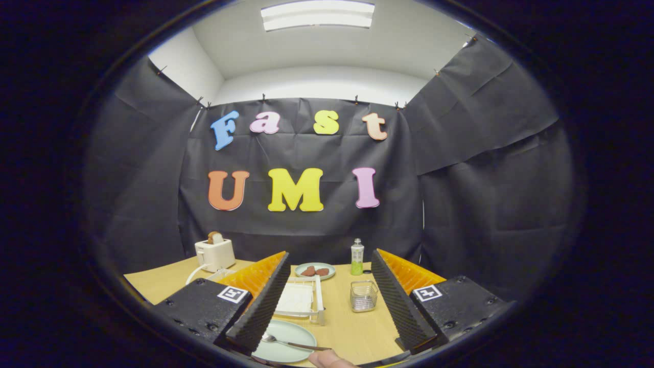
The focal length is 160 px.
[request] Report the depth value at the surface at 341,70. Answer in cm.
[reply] Close to 138.0 cm.
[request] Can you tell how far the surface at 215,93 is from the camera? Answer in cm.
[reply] 122.1 cm, roughly.
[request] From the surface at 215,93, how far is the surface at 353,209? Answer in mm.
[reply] About 2081 mm apart.
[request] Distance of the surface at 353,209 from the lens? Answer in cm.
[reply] 101.6 cm or so.
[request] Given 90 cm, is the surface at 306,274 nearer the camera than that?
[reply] Yes.
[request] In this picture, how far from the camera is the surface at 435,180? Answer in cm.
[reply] The camera is 91.8 cm from the surface at 435,180.
